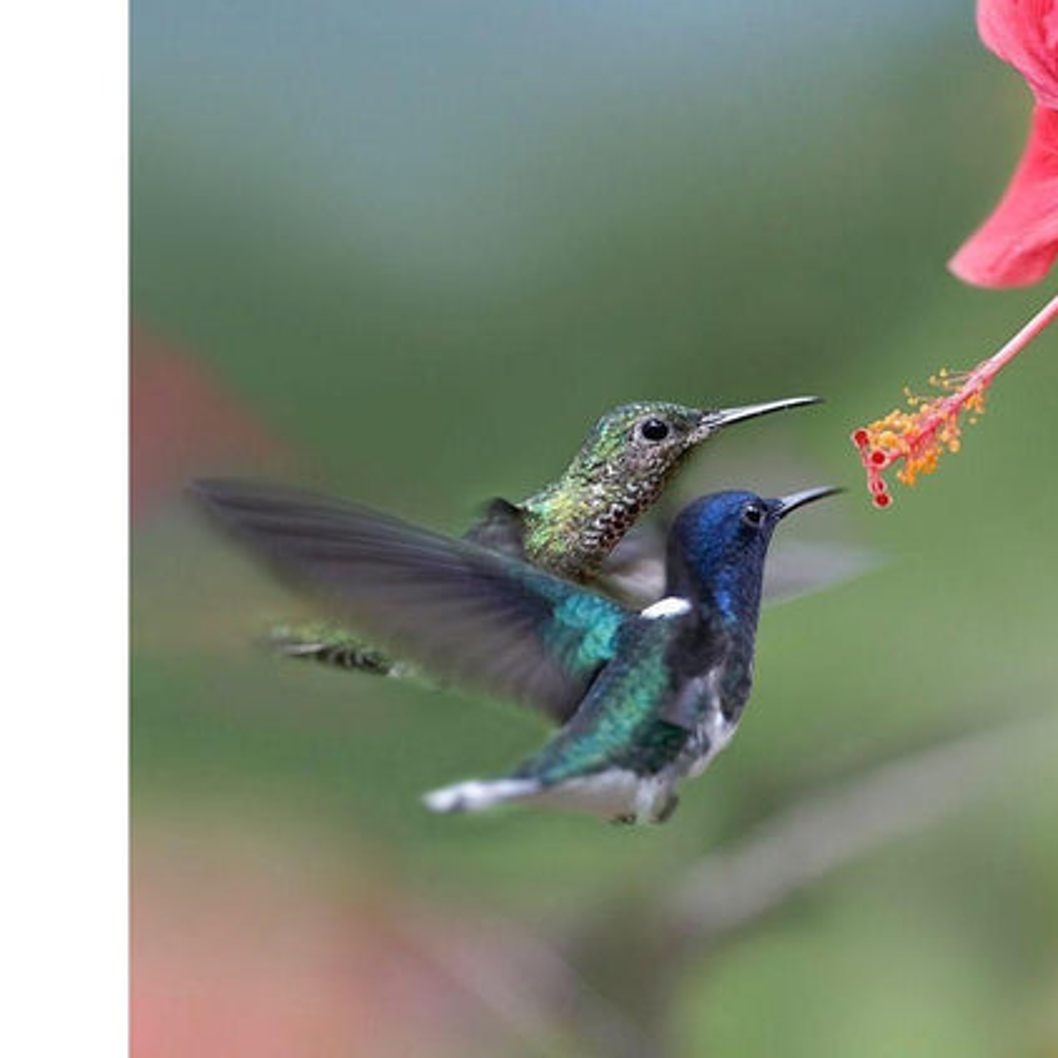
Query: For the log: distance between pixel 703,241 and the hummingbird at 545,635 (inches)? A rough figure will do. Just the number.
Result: 5
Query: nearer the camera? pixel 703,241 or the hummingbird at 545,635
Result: hummingbird at 545,635
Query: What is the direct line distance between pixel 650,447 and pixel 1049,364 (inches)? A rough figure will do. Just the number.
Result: 5
